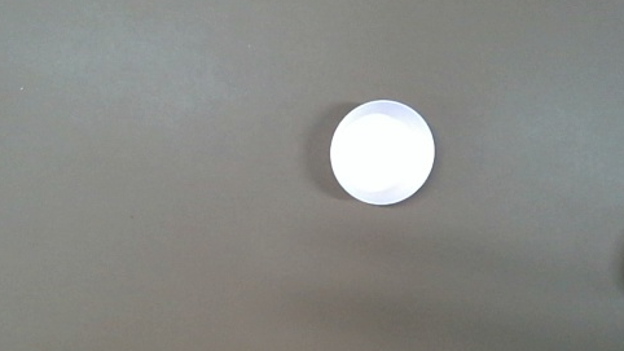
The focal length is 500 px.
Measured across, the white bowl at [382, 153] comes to 12.1 cm.
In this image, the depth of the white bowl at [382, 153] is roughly 61.5 cm.
